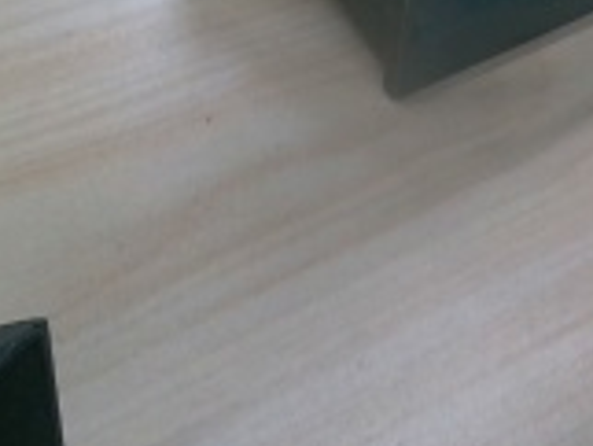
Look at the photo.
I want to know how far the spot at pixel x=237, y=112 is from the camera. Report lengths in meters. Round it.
0.15 meters
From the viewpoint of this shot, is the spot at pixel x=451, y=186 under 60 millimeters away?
No
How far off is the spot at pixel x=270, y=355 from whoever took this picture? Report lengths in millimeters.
122 millimeters
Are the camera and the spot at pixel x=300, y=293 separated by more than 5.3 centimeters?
Yes
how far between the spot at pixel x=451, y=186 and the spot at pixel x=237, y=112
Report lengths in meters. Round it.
0.04 meters
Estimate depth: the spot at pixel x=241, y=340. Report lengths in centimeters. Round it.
12 centimeters
